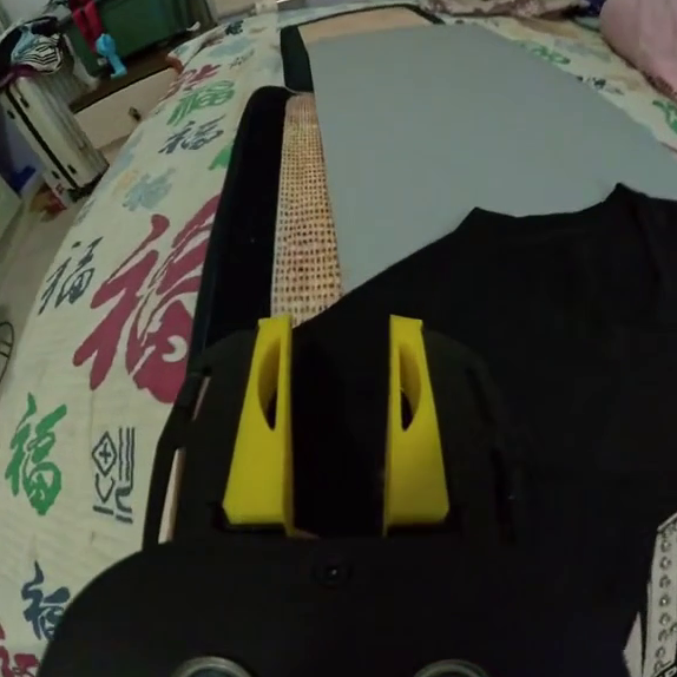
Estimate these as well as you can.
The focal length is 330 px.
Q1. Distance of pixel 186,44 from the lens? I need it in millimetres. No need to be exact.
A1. 827 millimetres

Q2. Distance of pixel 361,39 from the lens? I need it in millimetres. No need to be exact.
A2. 608 millimetres

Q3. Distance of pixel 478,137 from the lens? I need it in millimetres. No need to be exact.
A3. 328 millimetres

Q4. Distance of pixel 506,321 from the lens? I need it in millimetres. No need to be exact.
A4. 204 millimetres

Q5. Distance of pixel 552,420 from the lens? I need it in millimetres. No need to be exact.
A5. 171 millimetres

